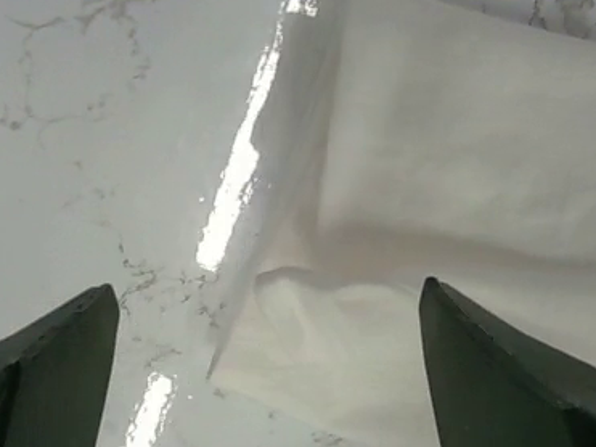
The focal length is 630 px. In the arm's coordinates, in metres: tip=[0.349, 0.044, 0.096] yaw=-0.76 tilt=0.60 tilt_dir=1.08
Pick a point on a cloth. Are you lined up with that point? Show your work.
Cloth: at (587, 187)
Where the gripper would land if lowered vertically: (308, 207)
Error right in the picture: about 0.092 m
Error up in the picture: about 0.011 m
Picture right, in the arm's axes = (cos(yaw), sin(yaw)) = (cos(-0.76), sin(-0.76)) = (0.725, -0.689)
Picture up, in the arm's axes = (-sin(yaw), cos(yaw)) = (0.689, 0.725)
Move = error right * picture right + error up * picture up = 0.092 * (0.725, -0.689) + 0.011 * (0.689, 0.725) = (0.074, -0.055) m
Goal = tip + move = (0.349, 0.044) + (0.074, -0.055) = (0.423, -0.011) m
Length of the move = sqrt(0.074^2 + (-0.055)^2) = 0.092 m
Lined up (within 0.02 m)? 0.092 >= 0.02, so no
